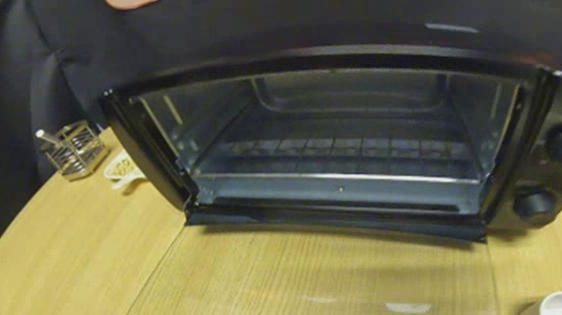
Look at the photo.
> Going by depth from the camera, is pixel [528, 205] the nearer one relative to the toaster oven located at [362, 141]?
Yes.
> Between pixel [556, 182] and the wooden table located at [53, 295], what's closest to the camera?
Pixel [556, 182] is nearer the lens.
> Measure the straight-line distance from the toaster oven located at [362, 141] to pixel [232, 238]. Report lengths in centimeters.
That's roughly 17.9 centimeters.
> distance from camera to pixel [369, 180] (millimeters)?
277 millimeters.
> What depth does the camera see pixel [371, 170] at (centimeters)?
29.5 centimeters or so.
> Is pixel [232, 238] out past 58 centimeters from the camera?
No.
